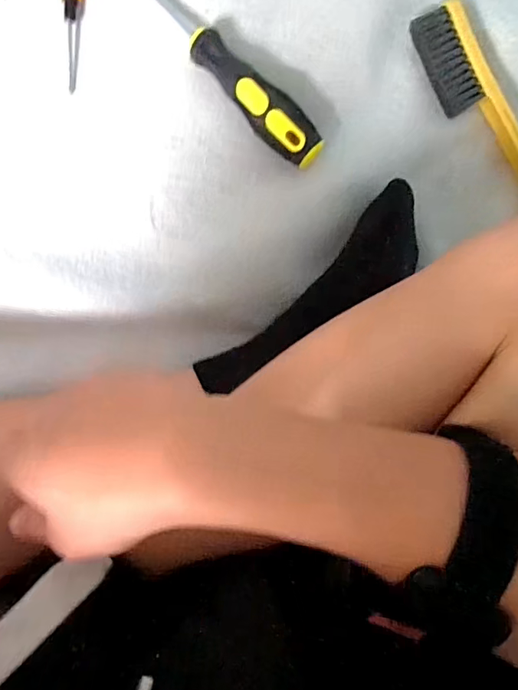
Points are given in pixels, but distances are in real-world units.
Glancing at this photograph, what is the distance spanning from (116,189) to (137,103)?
62mm

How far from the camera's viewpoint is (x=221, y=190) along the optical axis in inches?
13.18

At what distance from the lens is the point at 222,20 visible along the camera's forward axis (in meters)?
0.309

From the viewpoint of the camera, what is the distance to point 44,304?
344 millimetres

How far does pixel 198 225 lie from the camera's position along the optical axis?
341 mm

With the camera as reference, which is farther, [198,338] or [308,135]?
[198,338]

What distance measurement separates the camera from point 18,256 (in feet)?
1.121

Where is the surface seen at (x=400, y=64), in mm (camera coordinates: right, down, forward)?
(96, -192, 303)

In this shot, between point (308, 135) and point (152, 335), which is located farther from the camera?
point (152, 335)

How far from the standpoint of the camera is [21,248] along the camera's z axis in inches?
13.46

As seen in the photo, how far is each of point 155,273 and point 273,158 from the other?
118 mm

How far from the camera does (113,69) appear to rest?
0.322 m

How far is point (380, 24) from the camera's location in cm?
29.8

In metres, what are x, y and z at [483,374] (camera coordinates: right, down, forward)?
(0.101, 0.013, 0.201)

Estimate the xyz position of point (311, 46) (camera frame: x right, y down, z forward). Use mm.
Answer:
(36, -204, 307)

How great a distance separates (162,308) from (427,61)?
0.250m

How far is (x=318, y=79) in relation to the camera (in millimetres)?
310

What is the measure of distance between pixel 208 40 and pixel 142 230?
13.3 centimetres

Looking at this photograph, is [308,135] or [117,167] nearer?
[308,135]

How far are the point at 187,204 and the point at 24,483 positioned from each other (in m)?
0.219

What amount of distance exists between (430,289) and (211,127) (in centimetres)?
19.9
